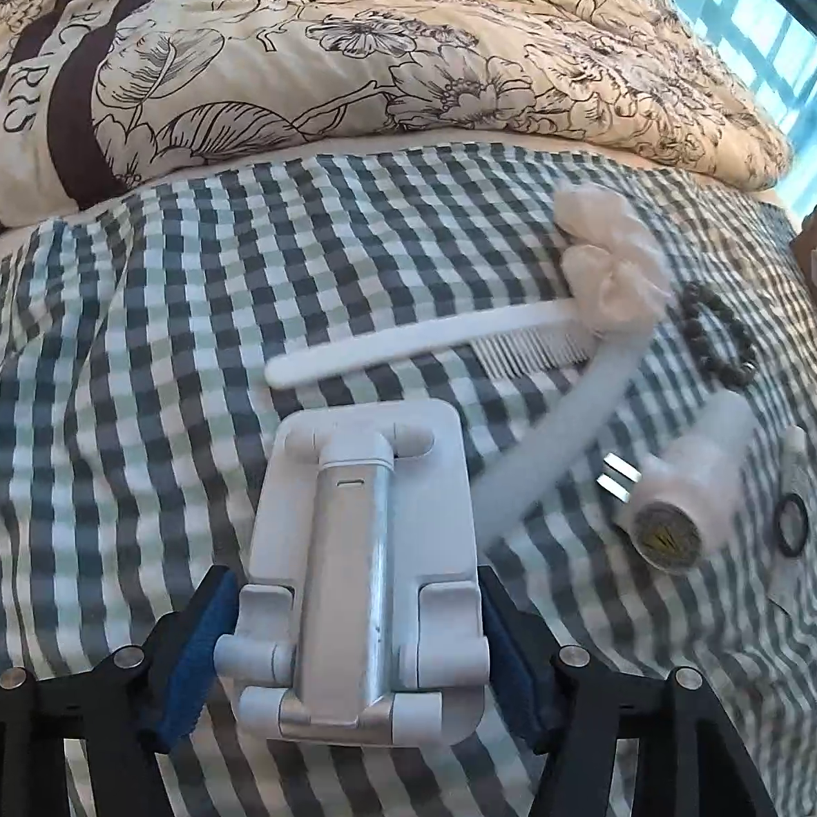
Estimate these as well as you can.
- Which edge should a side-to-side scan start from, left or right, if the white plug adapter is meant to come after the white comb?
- left
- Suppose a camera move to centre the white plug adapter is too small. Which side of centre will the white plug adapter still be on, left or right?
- right
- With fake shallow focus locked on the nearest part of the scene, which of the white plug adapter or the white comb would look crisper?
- the white plug adapter
